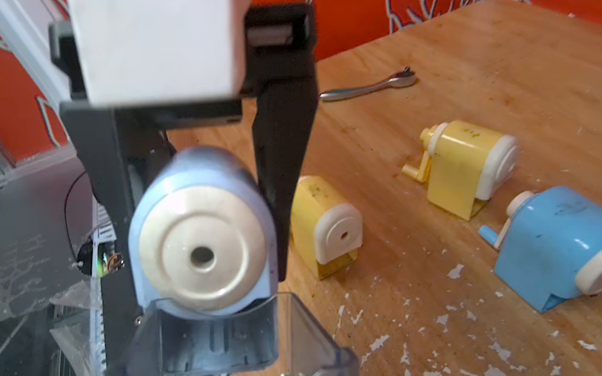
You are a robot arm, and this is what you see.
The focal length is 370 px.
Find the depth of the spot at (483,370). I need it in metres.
~0.321 metres.
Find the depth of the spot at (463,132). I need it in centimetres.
~40.9 centimetres.
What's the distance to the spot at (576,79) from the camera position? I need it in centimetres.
~61.3 centimetres.
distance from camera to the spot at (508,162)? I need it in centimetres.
~39.0 centimetres.
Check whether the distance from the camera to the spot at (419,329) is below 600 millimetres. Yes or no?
Yes.
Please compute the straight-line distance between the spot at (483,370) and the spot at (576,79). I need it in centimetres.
~46.5 centimetres.
